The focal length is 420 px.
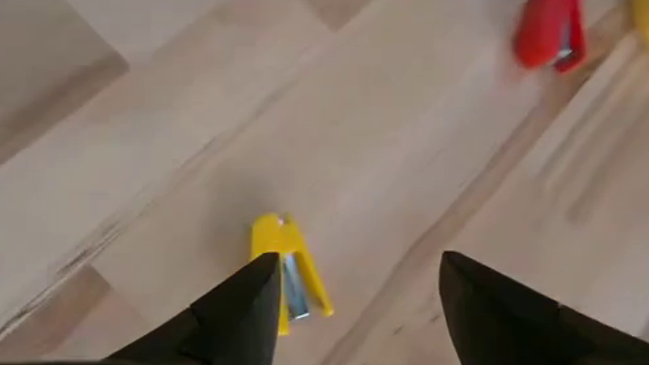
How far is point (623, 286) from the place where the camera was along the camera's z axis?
7.08 inches

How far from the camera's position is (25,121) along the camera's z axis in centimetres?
14.4

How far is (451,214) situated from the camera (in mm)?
170

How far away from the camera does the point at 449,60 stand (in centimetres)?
18.5

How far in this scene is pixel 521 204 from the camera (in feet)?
0.583

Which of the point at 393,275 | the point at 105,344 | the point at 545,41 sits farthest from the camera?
the point at 545,41

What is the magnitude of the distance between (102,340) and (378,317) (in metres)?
0.093

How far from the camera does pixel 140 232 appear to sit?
14.4 cm

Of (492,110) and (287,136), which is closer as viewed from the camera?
(287,136)

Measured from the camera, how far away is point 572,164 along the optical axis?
18.7cm

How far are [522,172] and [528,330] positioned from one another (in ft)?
0.421

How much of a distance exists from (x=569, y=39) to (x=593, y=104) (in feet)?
0.113

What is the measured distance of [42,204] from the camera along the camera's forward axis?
13.9 centimetres

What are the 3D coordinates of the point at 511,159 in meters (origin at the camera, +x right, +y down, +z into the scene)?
(0.080, -0.010, 0.181)

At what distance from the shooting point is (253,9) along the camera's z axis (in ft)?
0.560

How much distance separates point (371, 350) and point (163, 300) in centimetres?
7.5

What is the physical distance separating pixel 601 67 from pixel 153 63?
7.92 inches

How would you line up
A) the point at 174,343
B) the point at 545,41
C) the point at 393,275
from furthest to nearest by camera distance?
the point at 545,41
the point at 393,275
the point at 174,343

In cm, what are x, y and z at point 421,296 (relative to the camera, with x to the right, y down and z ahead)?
(3.7, 4.4, 16.0)

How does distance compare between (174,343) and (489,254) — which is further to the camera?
(489,254)

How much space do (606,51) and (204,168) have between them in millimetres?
196

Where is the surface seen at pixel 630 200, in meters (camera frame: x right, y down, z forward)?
(0.139, 0.008, 0.190)
